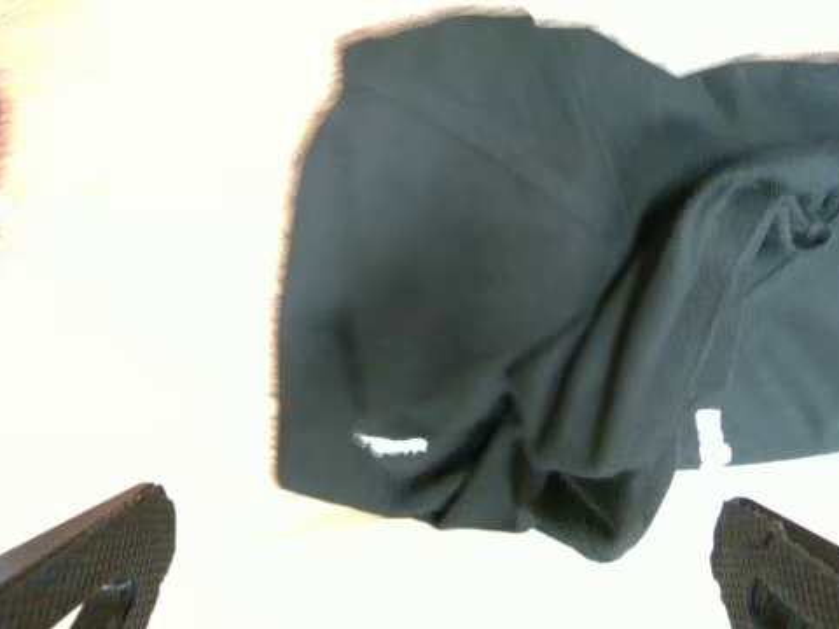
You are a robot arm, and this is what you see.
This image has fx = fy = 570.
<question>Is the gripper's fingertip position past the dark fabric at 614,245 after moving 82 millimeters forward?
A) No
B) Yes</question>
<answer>A</answer>
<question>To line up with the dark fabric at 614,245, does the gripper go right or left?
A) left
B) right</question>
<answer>B</answer>
